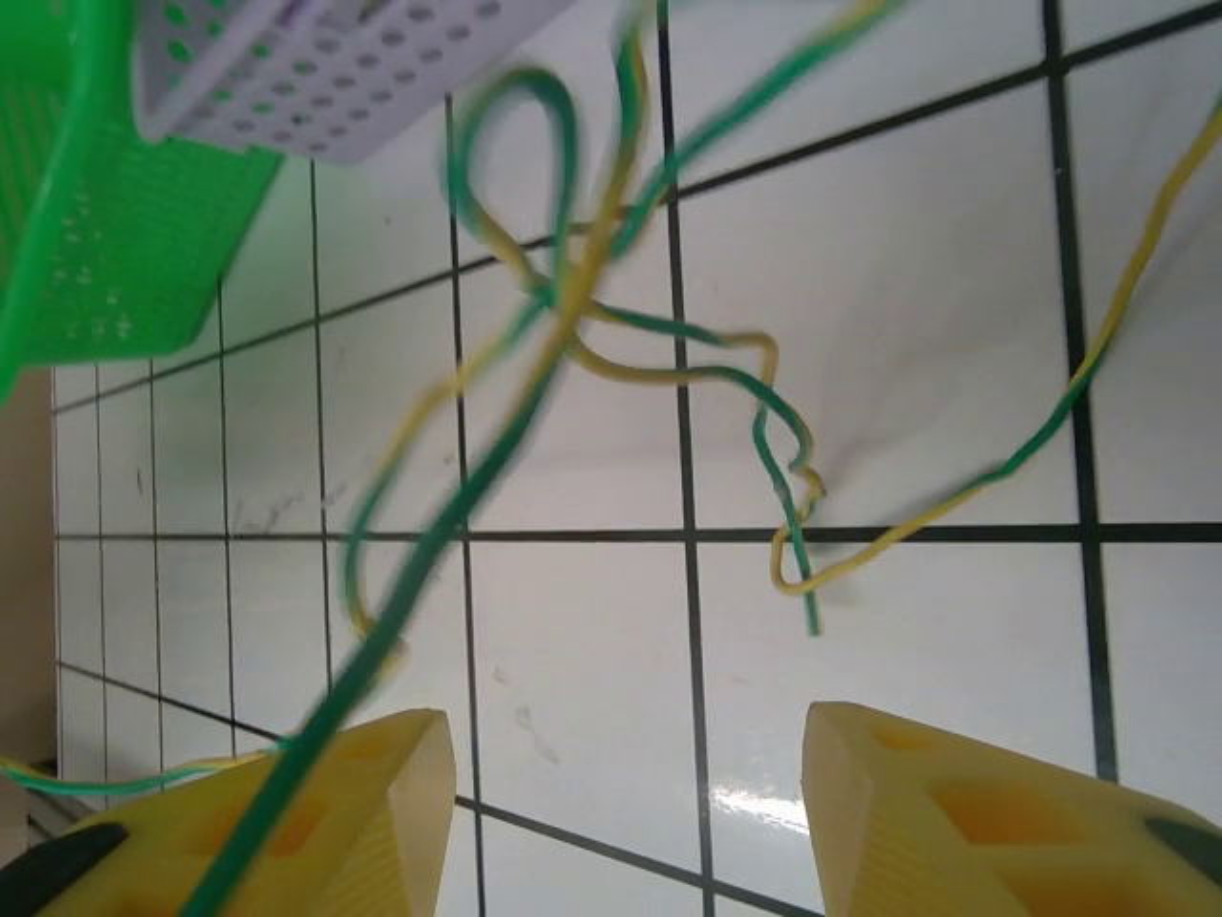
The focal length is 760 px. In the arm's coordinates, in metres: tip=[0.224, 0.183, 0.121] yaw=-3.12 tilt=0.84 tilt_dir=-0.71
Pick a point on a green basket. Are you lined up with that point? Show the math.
Green basket: pixel (121, 228)
Going straight down, the gripper lands at: (924, 628)
Offset right in the image ≈ -0.312 m
Offset up in the image ≈ 0.158 m
Image right, in the arm's axes = (cos(yaw), sin(yaw)) = (cos(-3.12), sin(-3.12)) = (-1.000, -0.022)
Image up, in the arm's axes = (-sin(yaw), cos(yaw)) = (0.022, -1.000)
Move = offset right * image right + offset up * image up = -0.312 * (-1.000, -0.022) + 0.158 * (0.022, -1.000) = (0.315, -0.151) m
Goal = tip + move = (0.224, 0.183) + (0.315, -0.151) = (0.539, 0.032) m
Distance to move = sqrt(0.315^2 + (-0.151)^2) = 0.349 m
Lined up (within 0.02 m)? 0.349 >= 0.02, so no
